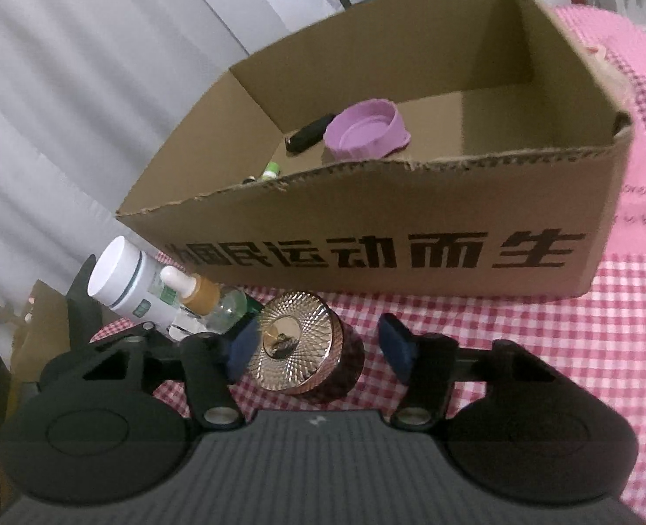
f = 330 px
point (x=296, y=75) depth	0.303 m.
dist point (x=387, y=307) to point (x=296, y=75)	0.258 m.
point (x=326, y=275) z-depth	0.194 m.
